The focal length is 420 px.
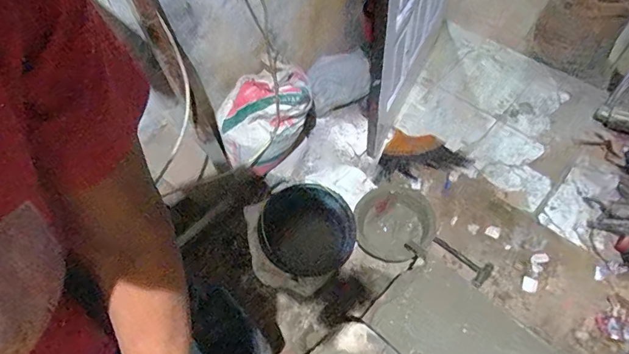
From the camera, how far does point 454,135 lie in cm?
175.8

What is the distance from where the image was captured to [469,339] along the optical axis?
3.352 ft

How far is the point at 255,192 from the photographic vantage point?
155.3 cm

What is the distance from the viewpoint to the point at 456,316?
1054 mm

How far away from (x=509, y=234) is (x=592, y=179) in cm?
40.2

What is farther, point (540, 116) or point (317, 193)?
point (540, 116)

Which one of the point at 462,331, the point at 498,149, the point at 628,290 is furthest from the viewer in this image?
the point at 498,149

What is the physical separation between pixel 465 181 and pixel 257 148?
0.805 meters

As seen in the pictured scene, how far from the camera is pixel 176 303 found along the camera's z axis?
1.313 feet

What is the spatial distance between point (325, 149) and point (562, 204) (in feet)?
2.924

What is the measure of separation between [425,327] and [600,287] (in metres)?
0.696

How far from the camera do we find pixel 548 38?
2.120 m

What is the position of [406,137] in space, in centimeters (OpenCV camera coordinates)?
(37.3, -16.0, 169.2)

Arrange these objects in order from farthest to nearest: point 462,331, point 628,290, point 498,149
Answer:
point 498,149
point 628,290
point 462,331

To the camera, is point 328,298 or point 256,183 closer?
point 328,298

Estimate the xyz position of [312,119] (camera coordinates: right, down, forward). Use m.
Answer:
(-0.009, -0.237, 1.732)

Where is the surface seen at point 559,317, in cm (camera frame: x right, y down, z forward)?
(75.8, 43.4, 128.8)

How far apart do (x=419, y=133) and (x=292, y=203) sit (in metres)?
0.623

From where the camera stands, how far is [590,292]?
133.0 centimetres

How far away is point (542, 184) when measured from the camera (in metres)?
1.543

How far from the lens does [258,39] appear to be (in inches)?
54.19

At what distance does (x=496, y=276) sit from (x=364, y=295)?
0.442 meters

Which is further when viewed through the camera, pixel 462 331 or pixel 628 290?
pixel 628 290
